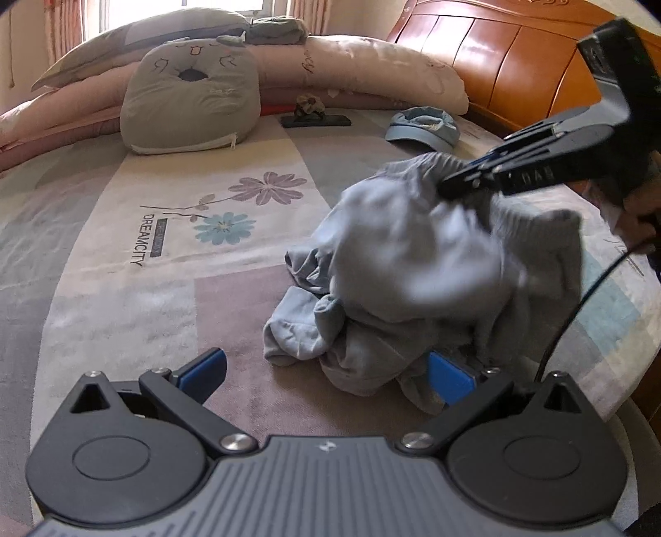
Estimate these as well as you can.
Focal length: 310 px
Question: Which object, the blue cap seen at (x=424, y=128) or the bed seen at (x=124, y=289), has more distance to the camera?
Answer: The blue cap

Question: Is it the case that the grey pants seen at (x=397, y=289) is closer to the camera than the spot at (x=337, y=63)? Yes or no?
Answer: Yes

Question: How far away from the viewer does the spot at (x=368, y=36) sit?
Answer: 69 in

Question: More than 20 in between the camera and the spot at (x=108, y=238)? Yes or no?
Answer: No

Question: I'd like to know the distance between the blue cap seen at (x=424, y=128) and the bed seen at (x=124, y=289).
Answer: 25 in

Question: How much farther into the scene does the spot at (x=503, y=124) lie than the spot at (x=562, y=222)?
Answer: 27 in

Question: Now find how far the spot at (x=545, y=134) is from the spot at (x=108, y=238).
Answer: 18 in

